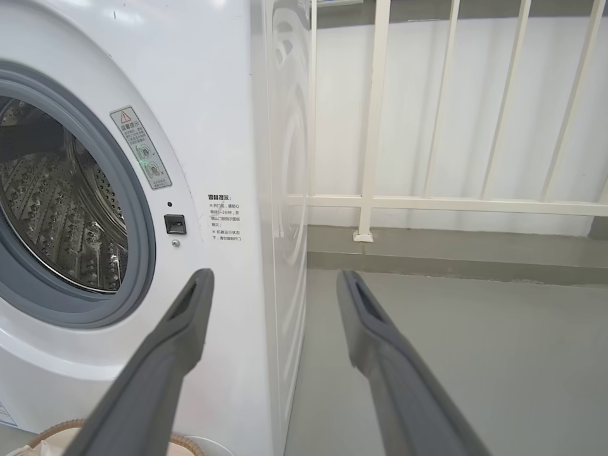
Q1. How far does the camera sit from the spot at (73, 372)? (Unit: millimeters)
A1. I'd estimate 409 mm.

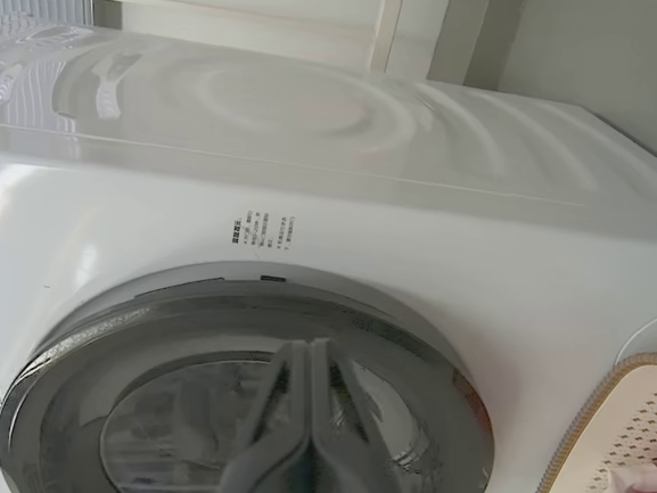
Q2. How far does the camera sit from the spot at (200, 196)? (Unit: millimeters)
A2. I'd estimate 404 mm.

